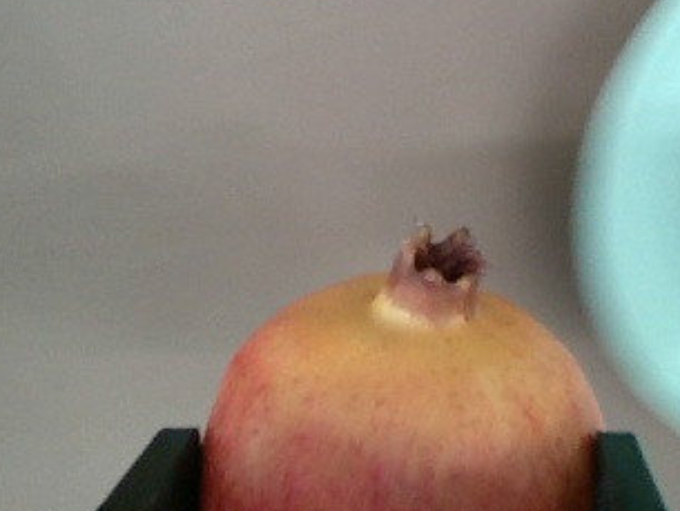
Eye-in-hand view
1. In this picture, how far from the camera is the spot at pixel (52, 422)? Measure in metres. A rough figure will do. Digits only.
0.37
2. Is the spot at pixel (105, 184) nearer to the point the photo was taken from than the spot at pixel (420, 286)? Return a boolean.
false
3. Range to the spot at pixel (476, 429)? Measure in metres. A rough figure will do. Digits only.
0.13
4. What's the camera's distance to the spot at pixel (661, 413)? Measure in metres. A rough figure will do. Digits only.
0.31
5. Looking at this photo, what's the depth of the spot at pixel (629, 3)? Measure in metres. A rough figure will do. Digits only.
0.25
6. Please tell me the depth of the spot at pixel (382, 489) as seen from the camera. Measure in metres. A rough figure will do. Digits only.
0.13
